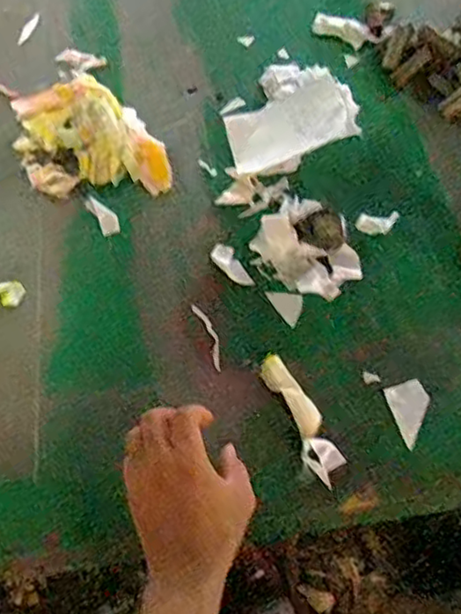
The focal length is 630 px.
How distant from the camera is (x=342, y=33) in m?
0.88

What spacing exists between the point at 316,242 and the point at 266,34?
1.211 feet

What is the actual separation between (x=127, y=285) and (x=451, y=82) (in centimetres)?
49.5

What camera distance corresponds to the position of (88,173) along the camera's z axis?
2.632 ft

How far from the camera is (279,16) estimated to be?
0.92 metres

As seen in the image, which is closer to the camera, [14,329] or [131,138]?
[14,329]

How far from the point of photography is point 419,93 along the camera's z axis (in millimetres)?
818

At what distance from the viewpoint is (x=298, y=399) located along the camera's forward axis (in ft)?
2.11

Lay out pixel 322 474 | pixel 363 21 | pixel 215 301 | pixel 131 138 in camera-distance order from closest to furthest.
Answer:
pixel 322 474, pixel 215 301, pixel 131 138, pixel 363 21

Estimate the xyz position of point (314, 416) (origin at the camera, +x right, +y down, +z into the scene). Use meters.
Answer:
(0.084, 0.110, 0.636)

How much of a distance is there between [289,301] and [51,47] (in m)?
0.55

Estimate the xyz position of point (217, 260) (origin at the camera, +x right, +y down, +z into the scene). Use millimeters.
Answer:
(-15, -54, 736)

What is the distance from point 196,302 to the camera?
0.71 metres

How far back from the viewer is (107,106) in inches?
31.41

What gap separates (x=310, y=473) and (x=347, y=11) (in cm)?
64.8

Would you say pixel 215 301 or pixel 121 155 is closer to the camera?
pixel 215 301

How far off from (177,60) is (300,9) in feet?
0.63

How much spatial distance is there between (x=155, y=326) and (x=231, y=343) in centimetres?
9.1

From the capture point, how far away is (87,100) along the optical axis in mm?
809

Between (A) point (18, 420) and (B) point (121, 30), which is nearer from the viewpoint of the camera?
(A) point (18, 420)

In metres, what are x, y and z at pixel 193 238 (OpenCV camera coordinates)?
(-0.044, -0.081, 0.754)

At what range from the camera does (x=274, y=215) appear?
738 millimetres

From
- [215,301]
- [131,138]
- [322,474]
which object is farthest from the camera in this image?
[131,138]
